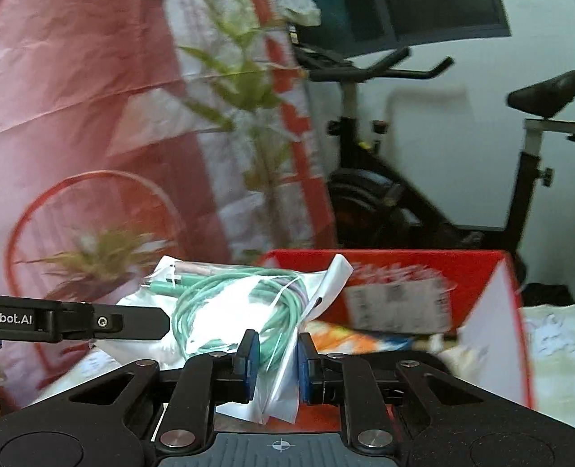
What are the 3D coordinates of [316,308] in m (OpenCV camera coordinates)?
(0.013, 0.035, 0.155)

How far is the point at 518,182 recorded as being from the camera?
73.6cm

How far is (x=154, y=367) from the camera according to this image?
8.2cm

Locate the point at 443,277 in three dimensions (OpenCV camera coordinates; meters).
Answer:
(0.181, 0.048, 0.359)

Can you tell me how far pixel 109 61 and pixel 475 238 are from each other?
925 mm

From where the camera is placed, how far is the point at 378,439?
51 mm

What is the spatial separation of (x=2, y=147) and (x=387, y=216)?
1.053m

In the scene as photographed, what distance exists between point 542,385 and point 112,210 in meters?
0.771

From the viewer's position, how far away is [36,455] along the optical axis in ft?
0.120

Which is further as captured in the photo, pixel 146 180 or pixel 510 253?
pixel 510 253

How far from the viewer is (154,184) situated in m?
0.689

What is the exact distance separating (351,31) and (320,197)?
0.877 metres

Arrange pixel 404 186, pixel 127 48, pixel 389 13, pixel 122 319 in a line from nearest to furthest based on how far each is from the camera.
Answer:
pixel 122 319
pixel 127 48
pixel 404 186
pixel 389 13

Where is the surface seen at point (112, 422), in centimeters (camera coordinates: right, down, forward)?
(-3.5, 3.8, 5.3)

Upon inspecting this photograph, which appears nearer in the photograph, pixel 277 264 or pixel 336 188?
pixel 277 264

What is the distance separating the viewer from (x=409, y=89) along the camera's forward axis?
1.119 meters

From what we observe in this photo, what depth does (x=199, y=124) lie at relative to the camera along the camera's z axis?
0.751 metres

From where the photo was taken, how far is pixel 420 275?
372 mm

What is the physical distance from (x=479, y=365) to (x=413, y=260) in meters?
0.148

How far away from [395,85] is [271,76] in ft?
1.790

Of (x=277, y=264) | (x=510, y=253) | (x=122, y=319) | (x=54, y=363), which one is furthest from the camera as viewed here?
(x=510, y=253)

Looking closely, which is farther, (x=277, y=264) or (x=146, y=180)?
(x=146, y=180)

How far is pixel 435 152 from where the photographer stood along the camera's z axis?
1.145m
